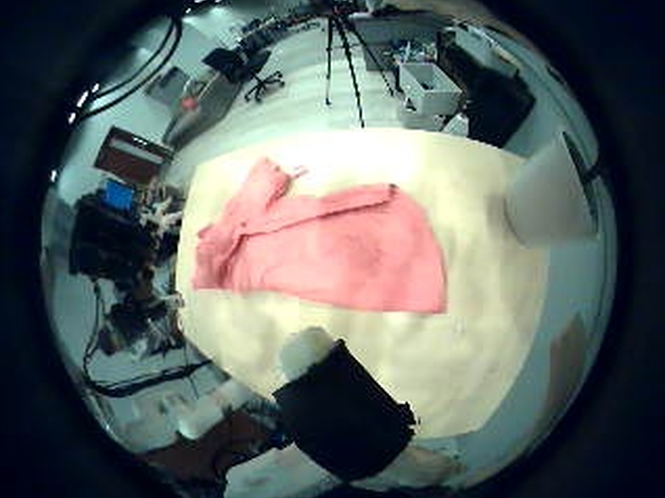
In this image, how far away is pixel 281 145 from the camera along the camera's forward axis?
0.37 m

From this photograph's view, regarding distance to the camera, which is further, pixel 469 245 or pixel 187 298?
pixel 187 298

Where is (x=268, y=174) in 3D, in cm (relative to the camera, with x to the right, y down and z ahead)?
(-14.8, -17.3, 32.8)

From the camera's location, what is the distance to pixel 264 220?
1.086ft

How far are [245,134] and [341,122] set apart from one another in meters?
1.26

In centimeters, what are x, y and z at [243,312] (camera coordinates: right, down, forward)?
(-23.3, 17.0, 36.4)

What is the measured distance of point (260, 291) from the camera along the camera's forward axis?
1.153ft

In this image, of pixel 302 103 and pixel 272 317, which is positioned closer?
pixel 272 317

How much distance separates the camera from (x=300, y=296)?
0.928ft

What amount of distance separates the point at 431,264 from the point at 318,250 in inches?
8.27

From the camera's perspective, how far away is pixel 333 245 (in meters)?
0.30

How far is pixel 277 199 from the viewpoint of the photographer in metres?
0.34

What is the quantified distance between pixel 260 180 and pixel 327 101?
59.18 inches

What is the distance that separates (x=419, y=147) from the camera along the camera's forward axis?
0.886 feet

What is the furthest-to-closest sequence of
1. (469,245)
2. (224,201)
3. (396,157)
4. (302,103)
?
(302,103)
(224,201)
(396,157)
(469,245)

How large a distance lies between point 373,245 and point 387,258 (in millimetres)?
35

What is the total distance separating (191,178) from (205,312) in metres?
2.71

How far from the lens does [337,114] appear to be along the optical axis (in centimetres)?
119.4

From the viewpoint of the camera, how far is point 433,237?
25.1cm

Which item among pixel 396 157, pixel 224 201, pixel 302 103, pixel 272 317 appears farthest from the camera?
pixel 302 103

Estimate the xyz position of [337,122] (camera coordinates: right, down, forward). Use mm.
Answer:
(57, -1150, 1184)

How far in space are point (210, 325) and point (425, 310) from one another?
606 millimetres

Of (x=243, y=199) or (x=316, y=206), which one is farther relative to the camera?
(x=243, y=199)
